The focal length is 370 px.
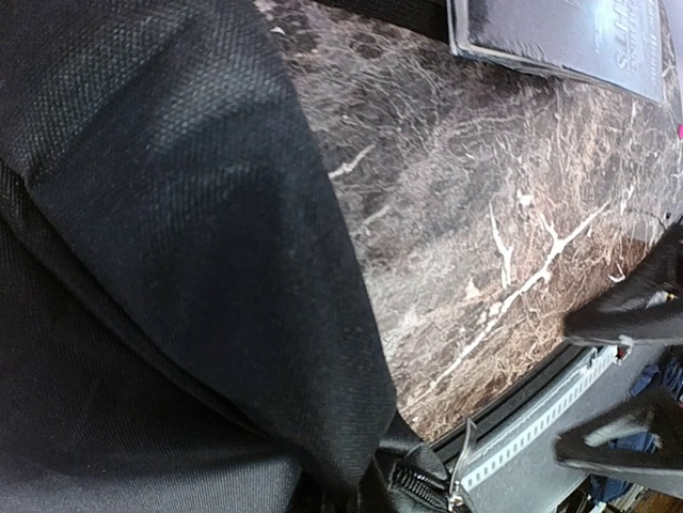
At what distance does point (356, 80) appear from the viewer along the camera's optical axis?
0.577 feet

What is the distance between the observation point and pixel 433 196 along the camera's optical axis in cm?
21.1

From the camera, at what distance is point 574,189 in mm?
265

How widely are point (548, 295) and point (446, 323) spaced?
119mm

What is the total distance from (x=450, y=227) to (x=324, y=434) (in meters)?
0.173

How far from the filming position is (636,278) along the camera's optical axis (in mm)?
115

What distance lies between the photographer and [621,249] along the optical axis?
32.8 centimetres

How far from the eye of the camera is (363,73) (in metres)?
0.176

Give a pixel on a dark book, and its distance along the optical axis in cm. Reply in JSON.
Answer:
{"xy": [566, 32], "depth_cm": 15.6}

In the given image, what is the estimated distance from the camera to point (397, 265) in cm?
21.5

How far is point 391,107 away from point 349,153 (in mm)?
36

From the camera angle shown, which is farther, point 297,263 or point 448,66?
point 448,66

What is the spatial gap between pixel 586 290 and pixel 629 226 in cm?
10.9

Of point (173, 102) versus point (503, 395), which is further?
point (503, 395)

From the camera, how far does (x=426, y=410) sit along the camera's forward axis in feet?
0.859

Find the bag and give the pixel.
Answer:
[161,214]

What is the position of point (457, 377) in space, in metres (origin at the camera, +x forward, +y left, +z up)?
(0.264, -0.097, -0.093)

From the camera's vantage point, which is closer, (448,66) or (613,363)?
(448,66)

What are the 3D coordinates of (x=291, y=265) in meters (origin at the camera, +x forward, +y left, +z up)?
(0.080, 0.009, -0.002)
